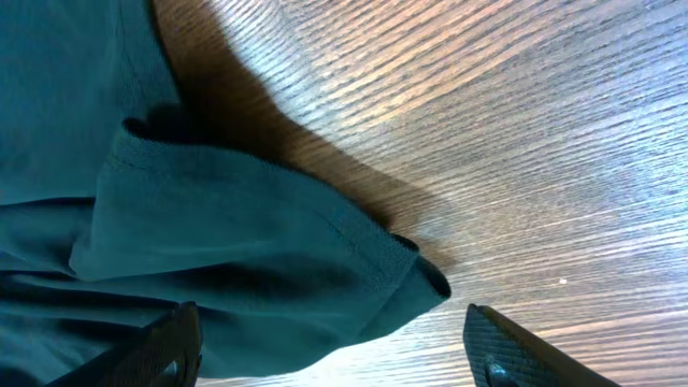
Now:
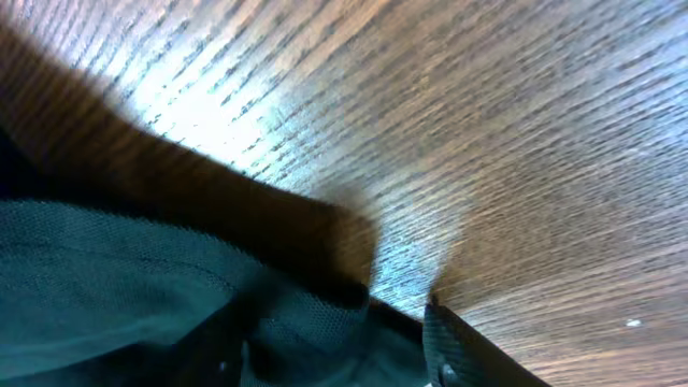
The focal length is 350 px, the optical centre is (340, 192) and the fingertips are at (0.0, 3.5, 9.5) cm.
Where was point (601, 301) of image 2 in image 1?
[548, 265]
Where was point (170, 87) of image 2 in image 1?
[322, 98]
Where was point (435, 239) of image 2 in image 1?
[459, 214]
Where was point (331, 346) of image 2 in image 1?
[391, 272]
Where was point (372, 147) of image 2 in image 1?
[437, 155]
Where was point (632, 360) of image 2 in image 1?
[560, 306]
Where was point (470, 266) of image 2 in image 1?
[476, 234]
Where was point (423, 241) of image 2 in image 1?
[451, 215]
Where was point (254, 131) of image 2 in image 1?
[367, 133]
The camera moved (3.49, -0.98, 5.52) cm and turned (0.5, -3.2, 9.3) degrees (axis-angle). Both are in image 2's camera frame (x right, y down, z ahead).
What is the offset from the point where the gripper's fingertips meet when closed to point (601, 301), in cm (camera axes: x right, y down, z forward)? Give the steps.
Match in image 1: (548, 265)
Lens distortion: small
Without the rotation = (548, 265) rotated by (-0.5, 3.2, -9.3) degrees = (585, 233)
Parallax in y = 233 − 301 = -68 px
Pixels from centre = 233 − 192 = 41 px
Depth = (focal length × move down − pixels from centre × move ahead) / parallax = (350 × (-0.98) − 41 × 5.52) / (-68) = (-343 − 226.32) / (-68) = -569.32 / (-68) = 8.4 cm
Right of the camera = (x − centre x) × depth / focal length = (601 − 340) × 8.4 / 350 = 6.3 cm
Down from the camera = (y − centre y) × depth / focal length = (301 − 192) × 8.4 / 350 = 2.6 cm
Offset = (right, down, depth) − fingertips = (6.3, 2.6, 8.4) − (0.0, 3.5, 9.5) = (6.3, -0.9, -1.1) cm
Would the fingertips close on that exact spot? no
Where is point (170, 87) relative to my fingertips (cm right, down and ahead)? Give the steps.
Match in image 1: (322, 98)
Lens distortion: small
Without the rotation = (322, 98) rotated by (-0.5, 3.2, -9.3) degrees = (327, 104)
Parallax in x = 327 − 170 = 157 px
Pixels from centre = 327 − 340 = -13 px
Depth = (focal length × move right − pixels from centre × move ahead) / parallax = (350 × 3.49 − (-13) × 5.52) / 157 = (1221.5 − (-71.76)) / 157 = 1293.26 / 157 = 8.2 cm
Right of the camera = (x − centre x) × depth / focal length = (170 − 340) × 8.2 / 350 = -4.0 cm
Down from the camera = (y − centre y) × depth / focal length = (87 − 192) × 8.2 / 350 = -2.5 cm
Offset = (right, down, depth) − fingertips = (-4.0, -2.5, 8.2) − (0.0, 3.5, 9.5) = (-4.0, -6.0, -1.3) cm
Would the fingertips close on that exact spot? no
